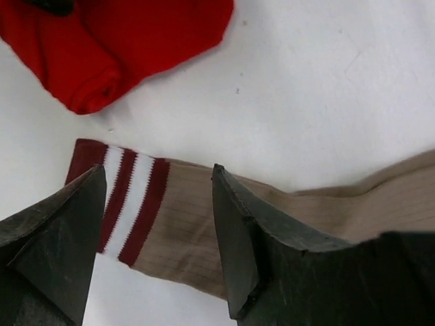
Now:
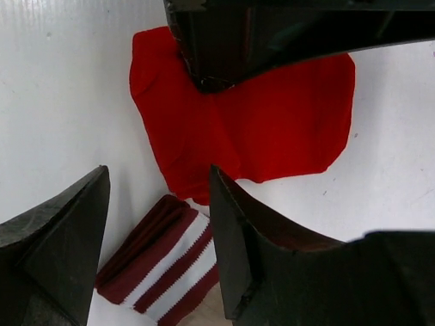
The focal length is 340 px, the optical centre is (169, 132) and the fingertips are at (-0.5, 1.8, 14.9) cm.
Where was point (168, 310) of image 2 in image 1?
[123, 245]
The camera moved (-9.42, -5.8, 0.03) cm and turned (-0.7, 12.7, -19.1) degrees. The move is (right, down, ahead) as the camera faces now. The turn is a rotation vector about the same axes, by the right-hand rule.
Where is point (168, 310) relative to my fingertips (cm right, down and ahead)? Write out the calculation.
Match in image 1: (123, 245)
Lens distortion: small
With the camera's turn undone = (123, 245) rotated by (0.7, -12.7, 19.1) degrees = (7, 212)
Shift in x = 7 − 168 = -161 px
Pixels from centre = 7 − 169 = -162 px
Depth = (focal length × move right − pixels from centre × move ahead) ÷ shift = (340 × (-9.42) − (-162) × 0.03) ÷ (-161) = (-3202.8 − (-4.86)) ÷ (-161) = -3197.94 ÷ (-161) = 19.9 cm
Right of the camera ≈ -0.1 cm
Down from the camera ≈ 10.6 cm
Offset = (right, down, depth) − fingertips = (-0.1, 10.6, 19.9) − (-0.5, 1.8, 14.9) = (0.4, 8.8, 5.0) cm
Between the fingers? no
